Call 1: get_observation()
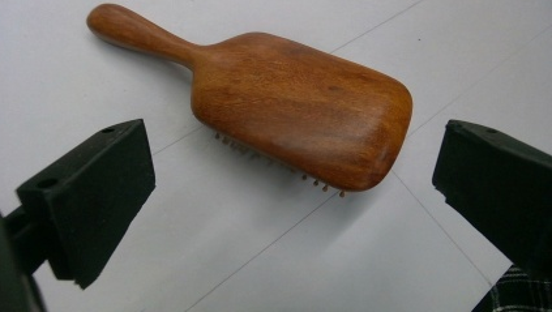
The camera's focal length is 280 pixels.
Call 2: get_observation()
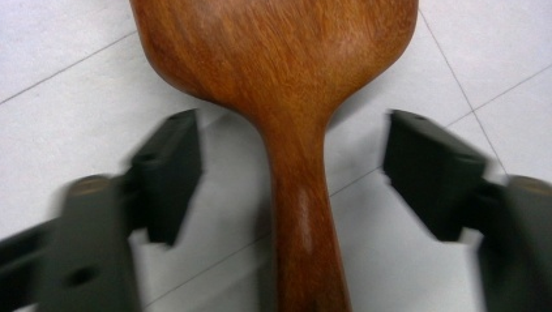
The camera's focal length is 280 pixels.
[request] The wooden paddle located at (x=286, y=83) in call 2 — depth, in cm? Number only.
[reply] 7.2
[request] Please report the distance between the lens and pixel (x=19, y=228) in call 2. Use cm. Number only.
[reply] 10.7
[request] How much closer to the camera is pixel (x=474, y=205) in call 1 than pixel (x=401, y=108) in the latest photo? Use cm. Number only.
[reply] 3.5
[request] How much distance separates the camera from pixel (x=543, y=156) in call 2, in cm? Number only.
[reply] 12.0
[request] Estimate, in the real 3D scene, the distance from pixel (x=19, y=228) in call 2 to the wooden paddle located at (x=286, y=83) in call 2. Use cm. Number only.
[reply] 11.6
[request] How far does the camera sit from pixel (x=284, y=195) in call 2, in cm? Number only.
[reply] 7.9
